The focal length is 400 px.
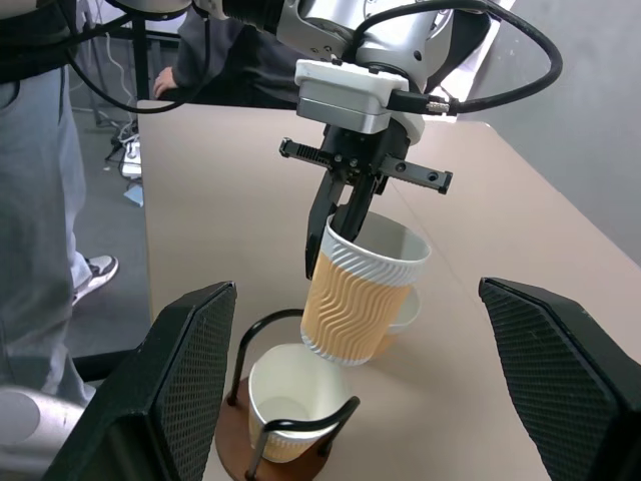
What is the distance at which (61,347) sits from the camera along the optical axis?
78.3cm

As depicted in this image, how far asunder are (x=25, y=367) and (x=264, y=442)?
2.308ft

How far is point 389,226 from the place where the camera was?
0.908 ft

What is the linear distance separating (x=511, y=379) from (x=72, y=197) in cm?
73.1

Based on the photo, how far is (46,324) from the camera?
0.710 metres

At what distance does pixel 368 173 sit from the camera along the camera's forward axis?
251 mm

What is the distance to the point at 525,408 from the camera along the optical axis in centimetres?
8.4

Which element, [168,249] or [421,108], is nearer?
[421,108]

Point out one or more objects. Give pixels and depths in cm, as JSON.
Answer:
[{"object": "person", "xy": [36, 180], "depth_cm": 56.3}]

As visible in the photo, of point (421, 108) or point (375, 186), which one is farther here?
point (375, 186)

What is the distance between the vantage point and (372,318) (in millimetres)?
241

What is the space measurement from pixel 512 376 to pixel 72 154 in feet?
2.298

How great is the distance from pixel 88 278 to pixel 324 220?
4.023ft

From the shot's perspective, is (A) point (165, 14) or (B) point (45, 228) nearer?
(A) point (165, 14)

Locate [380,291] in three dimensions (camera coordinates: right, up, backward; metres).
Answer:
(0.038, -0.029, -0.228)

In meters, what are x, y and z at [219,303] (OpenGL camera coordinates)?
(-0.022, -0.014, -0.092)

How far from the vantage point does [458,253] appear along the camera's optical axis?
0.592 meters

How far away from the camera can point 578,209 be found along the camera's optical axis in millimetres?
811
